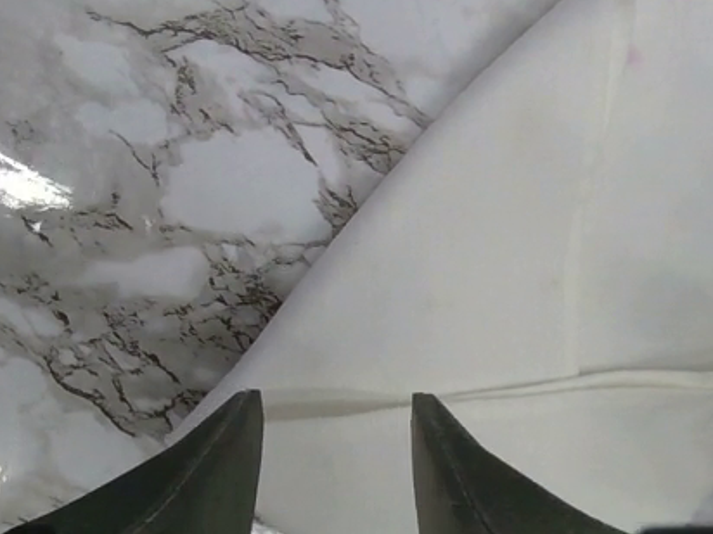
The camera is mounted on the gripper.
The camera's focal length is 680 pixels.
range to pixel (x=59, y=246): 21.6 cm
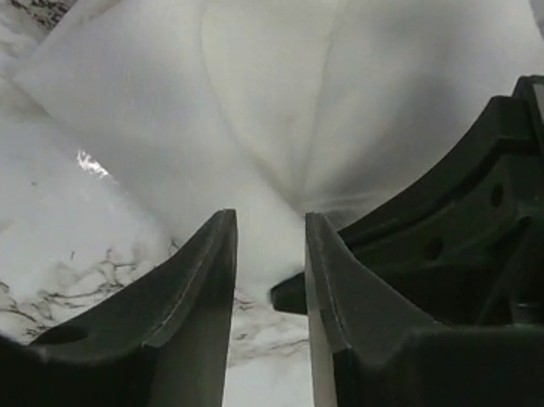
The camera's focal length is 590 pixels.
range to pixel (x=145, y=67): 17.8 cm
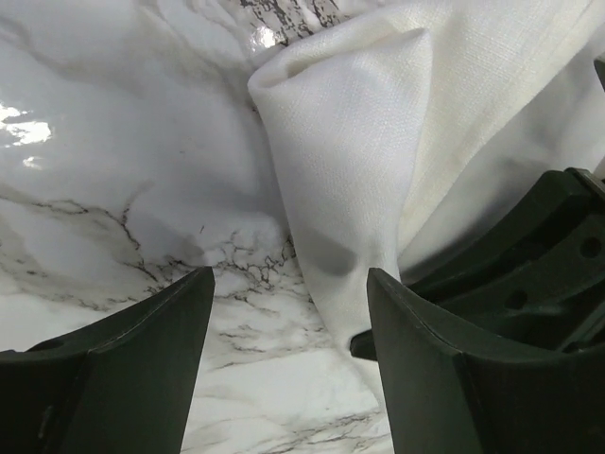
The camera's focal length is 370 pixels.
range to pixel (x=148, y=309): 10.0 cm
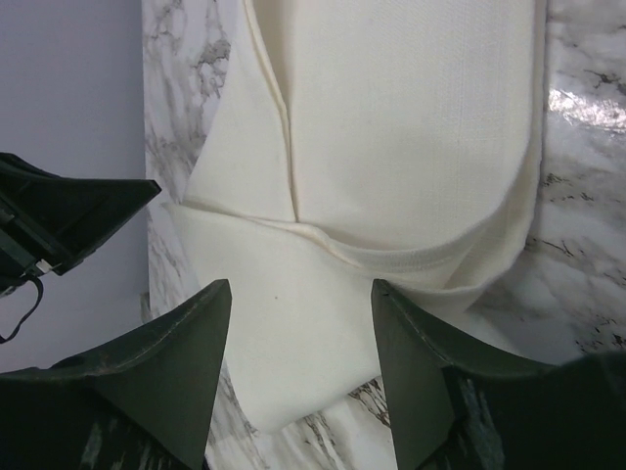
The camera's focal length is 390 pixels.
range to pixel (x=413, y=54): 14.8 cm
